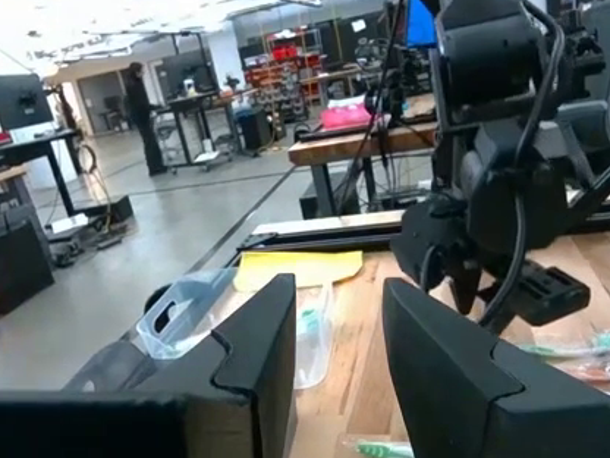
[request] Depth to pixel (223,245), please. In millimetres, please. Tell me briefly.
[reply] From the viewpoint of this photo, pixel (223,245) is 3810 mm away.
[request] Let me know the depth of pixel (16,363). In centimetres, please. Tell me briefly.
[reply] In this image, the depth of pixel (16,363) is roughly 265.1 cm.
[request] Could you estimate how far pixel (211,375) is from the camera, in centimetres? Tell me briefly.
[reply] Pixel (211,375) lies at roughly 6.3 cm from the camera.
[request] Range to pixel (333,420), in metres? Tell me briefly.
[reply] Relative to the camera, pixel (333,420) sits at a depth of 0.439 m.
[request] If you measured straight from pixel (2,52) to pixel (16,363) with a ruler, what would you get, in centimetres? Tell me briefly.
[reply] The distance from pixel (2,52) to pixel (16,363) is 448.9 cm.
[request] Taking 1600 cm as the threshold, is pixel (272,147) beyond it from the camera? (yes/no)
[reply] No
